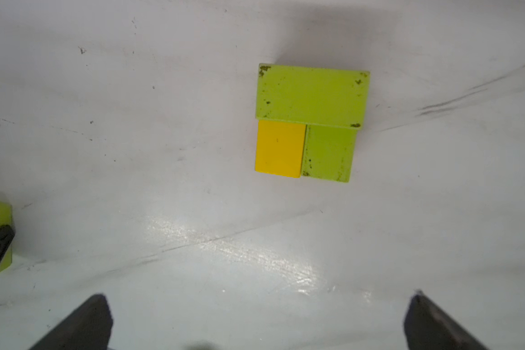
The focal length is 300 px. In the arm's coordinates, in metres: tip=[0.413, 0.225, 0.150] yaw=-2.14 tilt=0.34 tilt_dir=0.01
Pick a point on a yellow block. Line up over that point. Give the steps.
Yellow block: pixel (280, 137)
Going straight down, the gripper lands at: (286, 176)
Offset right in the picture ≈ -0.002 m
Offset up in the picture ≈ 0.033 m
Picture right, in the arm's axes = (cos(yaw), sin(yaw)) = (cos(-2.14), sin(-2.14)) = (-0.539, -0.842)
Picture up, in the arm's axes = (-sin(yaw), cos(yaw)) = (0.842, -0.539)
Move = offset right × picture right + offset up × picture up = -0.002 × (-0.539, -0.842) + 0.033 × (0.842, -0.539) = (0.029, -0.016) m
New position = tip + move = (0.413, 0.225) + (0.029, -0.016) = (0.442, 0.209) m
Distance to move = √(0.029² + (-0.016)²) = 0.033 m
Lined up before the move (within 0.02 m)? 0.033 ≥ 0.02, so no
